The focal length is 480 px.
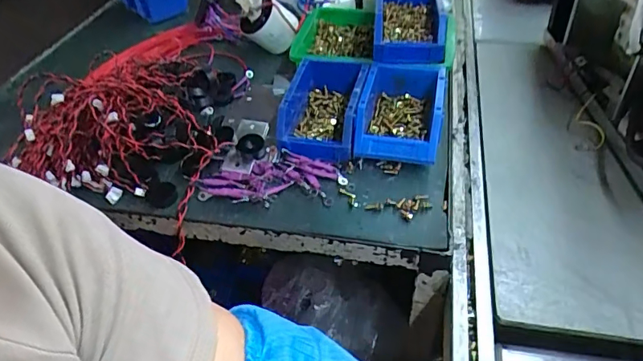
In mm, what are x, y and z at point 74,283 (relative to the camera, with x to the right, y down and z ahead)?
(-102, 43, 198)

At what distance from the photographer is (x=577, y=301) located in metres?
0.501

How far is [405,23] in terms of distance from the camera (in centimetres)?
78.4

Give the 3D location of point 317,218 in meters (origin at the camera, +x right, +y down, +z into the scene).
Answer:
(-0.005, 0.047, 0.585)

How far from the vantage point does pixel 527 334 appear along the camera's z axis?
0.489 meters

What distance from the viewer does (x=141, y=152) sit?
0.630m

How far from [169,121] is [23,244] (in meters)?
0.493

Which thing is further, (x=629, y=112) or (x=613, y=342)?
(x=629, y=112)

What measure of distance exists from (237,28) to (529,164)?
56.1cm

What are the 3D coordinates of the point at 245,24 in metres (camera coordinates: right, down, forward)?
(-0.136, -0.280, 0.857)

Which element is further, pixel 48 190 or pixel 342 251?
pixel 342 251

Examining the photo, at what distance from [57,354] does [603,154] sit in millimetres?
675

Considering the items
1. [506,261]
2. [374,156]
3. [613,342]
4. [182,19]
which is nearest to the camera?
[613,342]

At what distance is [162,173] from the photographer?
634 millimetres

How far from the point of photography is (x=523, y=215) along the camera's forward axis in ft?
1.921

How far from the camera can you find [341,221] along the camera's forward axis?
579mm

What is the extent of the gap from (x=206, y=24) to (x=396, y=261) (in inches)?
24.95

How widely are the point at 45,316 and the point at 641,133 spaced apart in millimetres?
741

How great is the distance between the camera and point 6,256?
0.179 metres

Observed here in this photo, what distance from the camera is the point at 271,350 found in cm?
26.9

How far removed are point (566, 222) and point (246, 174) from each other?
403 millimetres

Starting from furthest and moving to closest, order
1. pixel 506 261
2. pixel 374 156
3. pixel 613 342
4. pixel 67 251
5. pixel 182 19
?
1. pixel 182 19
2. pixel 374 156
3. pixel 506 261
4. pixel 613 342
5. pixel 67 251
